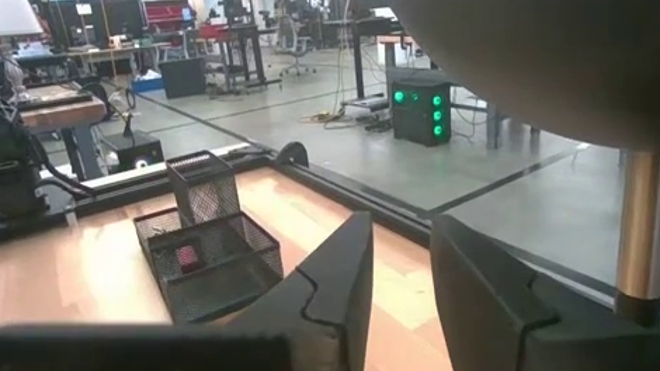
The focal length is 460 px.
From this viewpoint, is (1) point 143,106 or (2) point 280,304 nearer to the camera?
(2) point 280,304

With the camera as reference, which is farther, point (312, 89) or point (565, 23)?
point (312, 89)

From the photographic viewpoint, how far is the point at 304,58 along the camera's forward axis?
16.636ft

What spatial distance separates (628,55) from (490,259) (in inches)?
1.80

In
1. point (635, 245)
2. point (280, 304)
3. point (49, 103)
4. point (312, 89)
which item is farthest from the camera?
point (312, 89)

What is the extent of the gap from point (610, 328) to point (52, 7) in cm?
504.3

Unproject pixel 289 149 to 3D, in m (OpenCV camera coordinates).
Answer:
(-0.067, -0.062, 0.785)

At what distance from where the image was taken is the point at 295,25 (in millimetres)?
4856

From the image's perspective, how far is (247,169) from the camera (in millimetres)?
809

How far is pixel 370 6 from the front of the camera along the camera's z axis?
384.6 cm

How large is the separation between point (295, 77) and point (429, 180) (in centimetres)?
286.4

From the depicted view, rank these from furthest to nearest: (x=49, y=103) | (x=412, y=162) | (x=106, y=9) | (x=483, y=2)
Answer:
(x=106, y=9)
(x=412, y=162)
(x=49, y=103)
(x=483, y=2)

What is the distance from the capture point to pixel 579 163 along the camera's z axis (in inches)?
112.28

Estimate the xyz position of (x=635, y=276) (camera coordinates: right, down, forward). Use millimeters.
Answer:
(93, 28, 134)

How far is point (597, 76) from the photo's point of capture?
3.43 inches

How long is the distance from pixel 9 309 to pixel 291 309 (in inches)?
20.75

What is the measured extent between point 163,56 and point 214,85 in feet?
1.916

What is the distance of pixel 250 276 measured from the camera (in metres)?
0.453

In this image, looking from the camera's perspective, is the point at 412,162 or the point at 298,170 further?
the point at 412,162

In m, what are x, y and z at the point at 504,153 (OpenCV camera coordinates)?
(1.249, -0.225, 3.166)

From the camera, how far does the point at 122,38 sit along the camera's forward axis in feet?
15.035

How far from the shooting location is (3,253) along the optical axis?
0.600 meters

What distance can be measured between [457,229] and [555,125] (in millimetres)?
47
